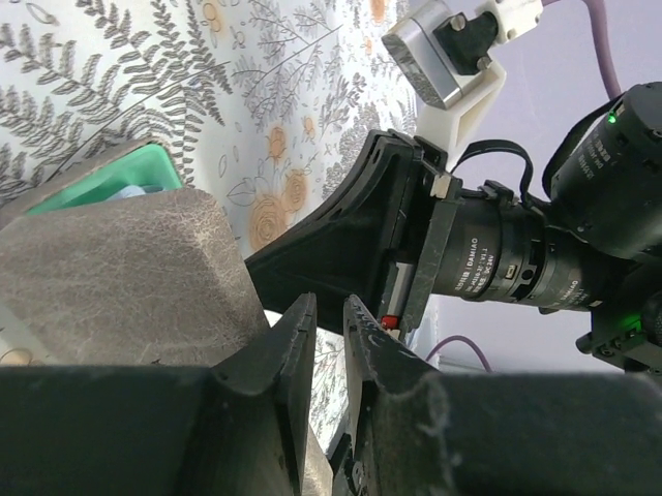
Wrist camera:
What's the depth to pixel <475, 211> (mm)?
Around 195 millimeters
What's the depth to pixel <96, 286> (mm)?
Around 114 millimeters
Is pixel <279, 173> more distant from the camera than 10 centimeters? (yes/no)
Yes
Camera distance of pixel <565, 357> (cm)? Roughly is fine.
Around 69 centimeters
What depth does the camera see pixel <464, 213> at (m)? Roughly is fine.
Around 0.19 meters
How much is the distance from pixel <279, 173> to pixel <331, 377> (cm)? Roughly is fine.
Around 20 centimeters
